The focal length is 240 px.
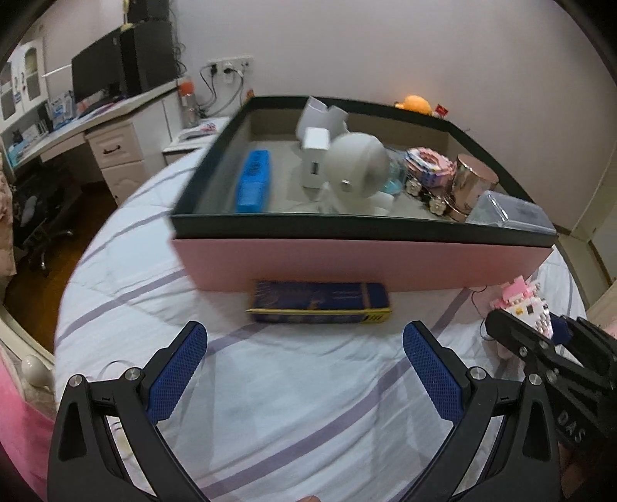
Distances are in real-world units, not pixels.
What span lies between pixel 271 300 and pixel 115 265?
0.429 ft

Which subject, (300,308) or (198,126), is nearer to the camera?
(300,308)

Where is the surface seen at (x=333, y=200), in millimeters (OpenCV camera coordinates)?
(20, -35, 151)

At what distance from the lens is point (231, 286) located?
13.4 centimetres

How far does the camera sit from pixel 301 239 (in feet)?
0.356

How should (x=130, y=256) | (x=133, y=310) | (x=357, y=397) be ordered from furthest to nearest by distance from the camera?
(x=130, y=256)
(x=133, y=310)
(x=357, y=397)

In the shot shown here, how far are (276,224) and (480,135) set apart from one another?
1648mm

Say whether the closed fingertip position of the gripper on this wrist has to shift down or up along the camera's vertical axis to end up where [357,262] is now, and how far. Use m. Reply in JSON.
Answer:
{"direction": "up", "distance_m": 0.031}

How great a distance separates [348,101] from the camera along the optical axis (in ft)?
0.828

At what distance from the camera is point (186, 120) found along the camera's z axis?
1002mm

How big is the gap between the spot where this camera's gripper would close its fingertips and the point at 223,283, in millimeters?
49

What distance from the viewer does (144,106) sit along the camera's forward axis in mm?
679

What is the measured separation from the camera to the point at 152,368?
66 mm

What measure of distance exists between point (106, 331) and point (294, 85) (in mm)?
1271

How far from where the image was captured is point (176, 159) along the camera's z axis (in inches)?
36.47

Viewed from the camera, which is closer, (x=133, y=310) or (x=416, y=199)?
(x=133, y=310)

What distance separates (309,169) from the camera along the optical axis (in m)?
0.192

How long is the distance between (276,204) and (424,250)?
120 mm

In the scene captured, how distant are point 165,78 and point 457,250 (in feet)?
4.339

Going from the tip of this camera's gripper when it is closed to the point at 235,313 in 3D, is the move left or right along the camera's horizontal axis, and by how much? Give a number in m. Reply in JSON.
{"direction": "left", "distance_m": 0.038}

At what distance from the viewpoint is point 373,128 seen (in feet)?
0.897

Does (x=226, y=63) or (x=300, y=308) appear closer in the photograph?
(x=300, y=308)

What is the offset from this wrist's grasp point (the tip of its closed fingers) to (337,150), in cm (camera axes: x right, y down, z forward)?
(2.1, -9.7, 0.1)

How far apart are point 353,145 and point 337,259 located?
0.070 m

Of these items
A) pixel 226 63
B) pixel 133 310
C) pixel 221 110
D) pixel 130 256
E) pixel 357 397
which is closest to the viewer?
pixel 357 397

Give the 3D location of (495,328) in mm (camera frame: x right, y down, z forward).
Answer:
(119, 46, 105)

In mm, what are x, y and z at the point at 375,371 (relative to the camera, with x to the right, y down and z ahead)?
(39, 62, 111)
